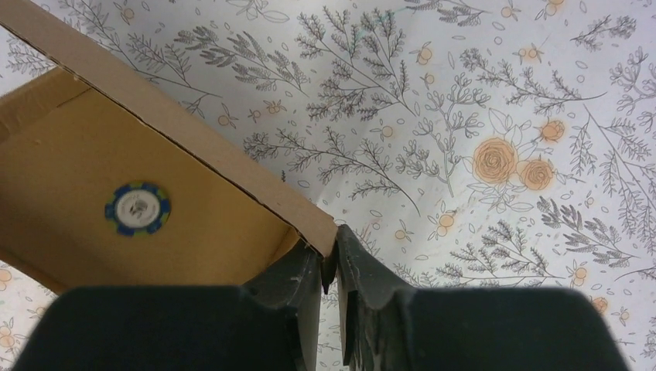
- distance from camera to point (420,165) in inches?
- About 11.2 inches.
- In the actual world, point (39,96) is how far from point (73,257) in inches?
- About 4.8 inches.
- How far into the scene is point (615,45), counting from the camera in inches?
- About 10.9 inches.
- So how far away from us is point (570,59) in this picture in inches?
- About 10.9 inches.
- how far is it point (570,59) to point (420,165)
Answer in inches.
- About 6.0 inches.
- For this image, determine the depth of point (73,257). Answer in inches.
- About 10.1 inches.
